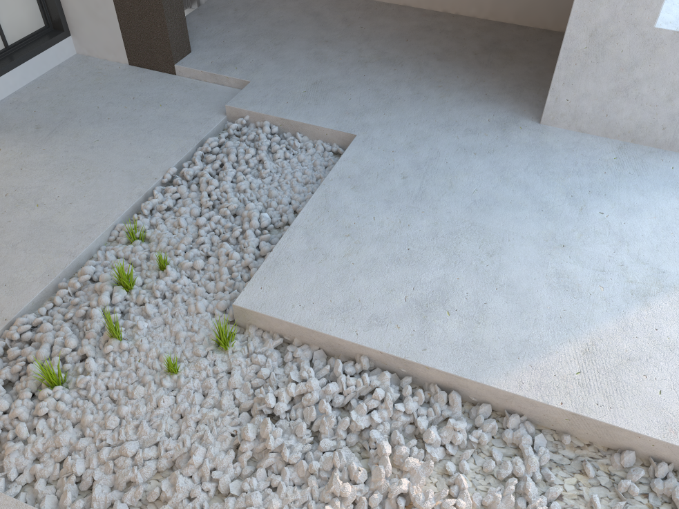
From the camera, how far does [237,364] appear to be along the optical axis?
6.58 feet

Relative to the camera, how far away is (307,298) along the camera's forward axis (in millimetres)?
2126

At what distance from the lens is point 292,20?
3.91 metres

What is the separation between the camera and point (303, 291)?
215 centimetres

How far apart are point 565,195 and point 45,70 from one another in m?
2.83

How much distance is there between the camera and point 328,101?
3.16 metres

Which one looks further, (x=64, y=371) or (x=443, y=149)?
(x=443, y=149)

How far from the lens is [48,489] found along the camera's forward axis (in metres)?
1.68

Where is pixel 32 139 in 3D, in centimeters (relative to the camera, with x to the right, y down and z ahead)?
(-147, -55, 298)

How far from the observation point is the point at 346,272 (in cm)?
223

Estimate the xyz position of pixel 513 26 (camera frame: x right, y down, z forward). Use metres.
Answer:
(1.07, -1.39, 3.88)

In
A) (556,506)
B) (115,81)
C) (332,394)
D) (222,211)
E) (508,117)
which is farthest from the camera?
(115,81)

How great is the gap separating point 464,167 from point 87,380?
1.77m

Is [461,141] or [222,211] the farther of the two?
[461,141]

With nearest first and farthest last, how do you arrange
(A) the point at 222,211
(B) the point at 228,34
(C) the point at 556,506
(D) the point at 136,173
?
(C) the point at 556,506, (A) the point at 222,211, (D) the point at 136,173, (B) the point at 228,34

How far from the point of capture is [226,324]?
6.65 ft

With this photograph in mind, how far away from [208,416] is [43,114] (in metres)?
2.08

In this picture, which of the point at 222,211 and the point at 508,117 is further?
the point at 508,117

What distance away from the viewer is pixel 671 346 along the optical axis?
198 centimetres

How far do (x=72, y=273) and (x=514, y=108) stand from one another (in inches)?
87.0

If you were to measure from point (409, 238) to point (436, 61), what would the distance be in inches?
60.8

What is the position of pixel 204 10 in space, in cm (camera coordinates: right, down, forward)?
(-85, -153, 400)

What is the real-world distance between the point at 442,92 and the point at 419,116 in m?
0.28
